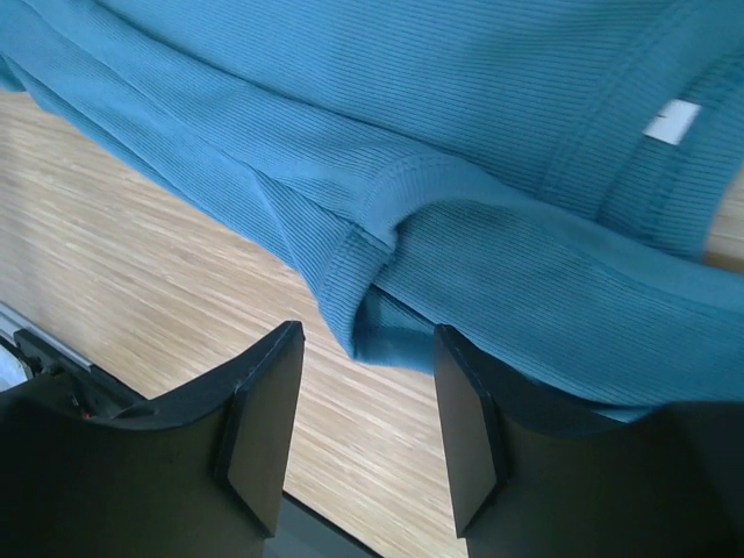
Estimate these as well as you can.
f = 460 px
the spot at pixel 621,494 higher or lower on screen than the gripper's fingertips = lower
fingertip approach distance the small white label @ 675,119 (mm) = 35
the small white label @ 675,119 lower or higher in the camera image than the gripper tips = higher
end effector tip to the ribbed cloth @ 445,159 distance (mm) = 65
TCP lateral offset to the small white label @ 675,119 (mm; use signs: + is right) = 88
